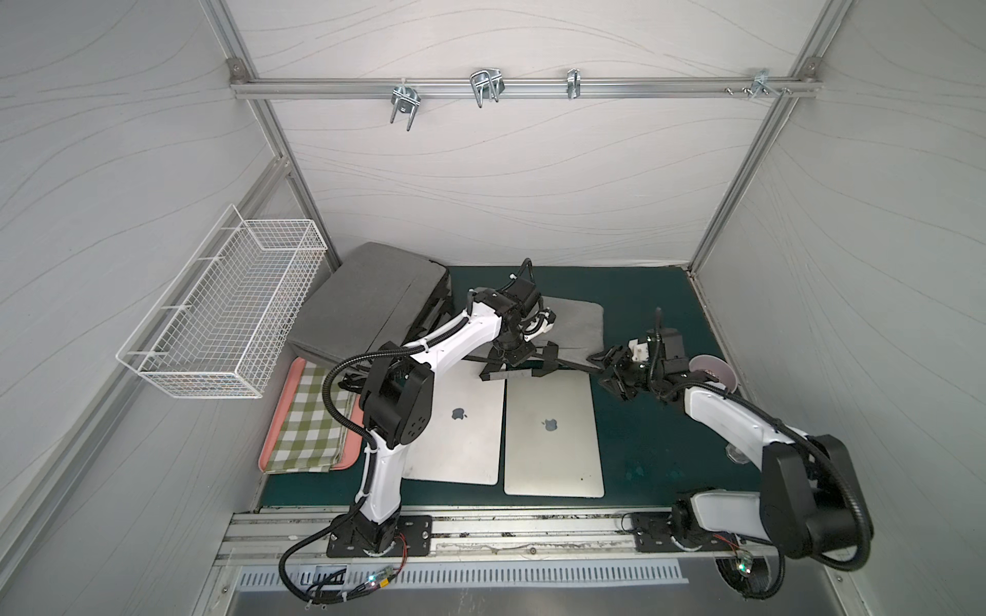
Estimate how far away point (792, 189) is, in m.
0.88
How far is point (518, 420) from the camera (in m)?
0.90
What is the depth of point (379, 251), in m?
1.20
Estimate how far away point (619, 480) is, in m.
0.82
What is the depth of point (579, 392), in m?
0.95
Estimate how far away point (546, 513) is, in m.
0.79
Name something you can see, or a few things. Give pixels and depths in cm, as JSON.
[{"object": "pink bowl with snacks", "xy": [709, 362], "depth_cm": 95.9}]
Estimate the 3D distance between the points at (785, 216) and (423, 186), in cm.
90.8
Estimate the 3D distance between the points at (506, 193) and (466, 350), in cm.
59.3
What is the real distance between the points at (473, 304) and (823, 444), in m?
0.51
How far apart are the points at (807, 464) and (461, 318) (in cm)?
51.1
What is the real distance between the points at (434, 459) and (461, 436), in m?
0.08
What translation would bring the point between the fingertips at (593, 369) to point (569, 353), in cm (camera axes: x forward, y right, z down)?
0.8, -5.6, -3.7
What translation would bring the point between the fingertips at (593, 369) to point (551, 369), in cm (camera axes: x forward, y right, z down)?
2.6, -9.7, 0.6
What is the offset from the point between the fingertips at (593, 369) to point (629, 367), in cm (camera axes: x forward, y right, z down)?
-10.0, 5.1, -2.2
